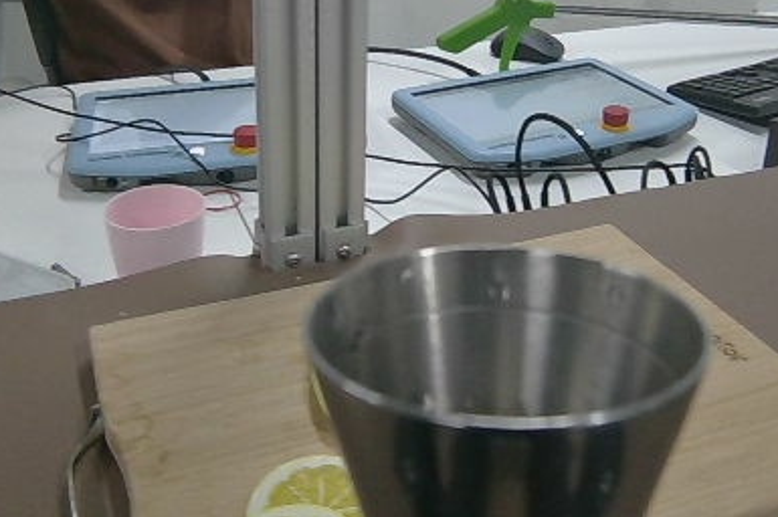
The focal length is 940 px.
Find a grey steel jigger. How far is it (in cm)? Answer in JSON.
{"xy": [498, 501], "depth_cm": 14.7}
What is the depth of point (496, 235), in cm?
62.3
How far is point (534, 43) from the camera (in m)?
1.284
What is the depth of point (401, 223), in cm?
62.6
